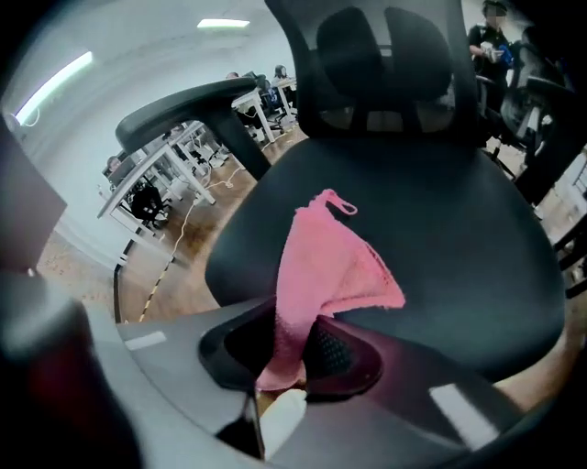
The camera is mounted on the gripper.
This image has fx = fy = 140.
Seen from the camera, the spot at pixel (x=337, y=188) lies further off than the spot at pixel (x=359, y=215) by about 36 mm.
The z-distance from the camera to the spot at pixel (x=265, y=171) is 272 mm.
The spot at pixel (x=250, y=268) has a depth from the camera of 143 mm.
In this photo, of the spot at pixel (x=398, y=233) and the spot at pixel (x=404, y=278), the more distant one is the spot at pixel (x=398, y=233).
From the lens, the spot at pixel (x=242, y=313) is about 64 mm away.
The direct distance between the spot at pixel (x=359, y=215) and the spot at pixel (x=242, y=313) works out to 145 mm.
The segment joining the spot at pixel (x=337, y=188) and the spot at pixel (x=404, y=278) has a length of 138 mm.
